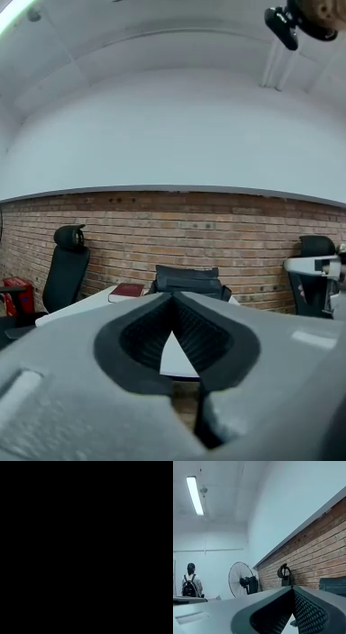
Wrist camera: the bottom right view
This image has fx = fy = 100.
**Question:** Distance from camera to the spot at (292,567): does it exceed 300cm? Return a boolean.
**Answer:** false

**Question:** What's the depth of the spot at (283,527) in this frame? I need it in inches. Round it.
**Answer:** The spot at (283,527) sits 42in from the camera.

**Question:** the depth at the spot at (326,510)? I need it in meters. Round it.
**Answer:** The depth of the spot at (326,510) is 0.56m.

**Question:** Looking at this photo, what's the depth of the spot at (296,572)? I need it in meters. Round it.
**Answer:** Measured from the camera, the spot at (296,572) is 1.10m away.

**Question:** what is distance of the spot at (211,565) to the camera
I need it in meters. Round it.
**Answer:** Seen from the camera, the spot at (211,565) lies at a depth of 2.98m.

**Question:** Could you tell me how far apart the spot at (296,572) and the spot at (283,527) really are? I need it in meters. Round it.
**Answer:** The direct distance between the spot at (296,572) and the spot at (283,527) works out to 0.57m.

